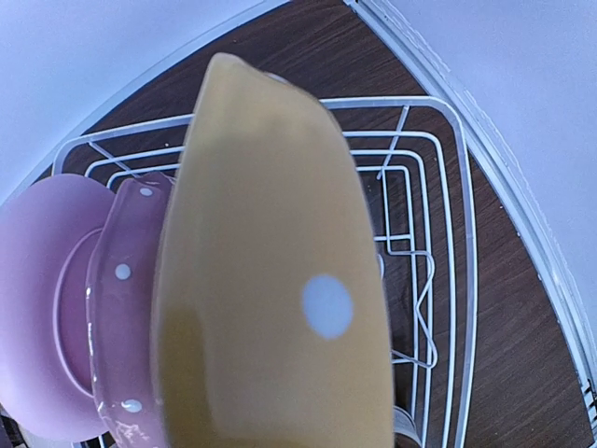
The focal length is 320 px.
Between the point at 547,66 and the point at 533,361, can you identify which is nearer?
the point at 547,66

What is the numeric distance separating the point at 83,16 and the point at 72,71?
7.5cm

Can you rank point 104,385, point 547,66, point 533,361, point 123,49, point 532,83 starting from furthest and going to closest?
point 123,49 > point 533,361 > point 532,83 > point 547,66 > point 104,385

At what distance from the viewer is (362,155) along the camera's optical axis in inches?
11.62

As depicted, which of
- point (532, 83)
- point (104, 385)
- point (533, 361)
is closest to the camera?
point (104, 385)

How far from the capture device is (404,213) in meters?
0.286

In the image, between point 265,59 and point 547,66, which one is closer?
point 547,66

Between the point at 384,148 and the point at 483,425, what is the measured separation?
0.311 m

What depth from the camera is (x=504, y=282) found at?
0.882ft

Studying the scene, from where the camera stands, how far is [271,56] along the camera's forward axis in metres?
0.322

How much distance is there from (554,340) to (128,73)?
599mm

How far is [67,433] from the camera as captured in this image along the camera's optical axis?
12.9 cm

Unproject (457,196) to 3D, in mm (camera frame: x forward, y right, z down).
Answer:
(284, 151, -25)

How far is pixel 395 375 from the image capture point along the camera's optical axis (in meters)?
0.266

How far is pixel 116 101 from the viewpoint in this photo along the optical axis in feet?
1.121

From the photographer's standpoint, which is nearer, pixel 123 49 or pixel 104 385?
pixel 104 385

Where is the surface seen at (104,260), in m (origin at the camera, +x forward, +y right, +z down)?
(0.106, -0.077, 0.015)

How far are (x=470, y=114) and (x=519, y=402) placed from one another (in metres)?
0.324

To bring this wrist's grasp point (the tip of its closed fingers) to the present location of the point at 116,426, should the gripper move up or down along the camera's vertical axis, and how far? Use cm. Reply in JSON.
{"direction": "down", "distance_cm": 2.3}

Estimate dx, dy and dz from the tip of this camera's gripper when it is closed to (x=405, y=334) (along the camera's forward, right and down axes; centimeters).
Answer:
(17.9, 9.3, 5.0)

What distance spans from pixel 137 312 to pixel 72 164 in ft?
1.138

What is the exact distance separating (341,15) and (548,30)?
236 mm

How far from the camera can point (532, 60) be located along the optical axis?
20.1 centimetres

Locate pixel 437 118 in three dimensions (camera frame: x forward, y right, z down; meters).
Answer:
(0.296, 0.140, -0.108)

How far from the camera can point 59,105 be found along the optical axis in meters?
0.301

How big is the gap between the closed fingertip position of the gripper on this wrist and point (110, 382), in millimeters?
72

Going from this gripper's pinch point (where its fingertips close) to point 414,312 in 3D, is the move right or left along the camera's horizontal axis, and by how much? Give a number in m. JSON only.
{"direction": "right", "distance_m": 0.102}
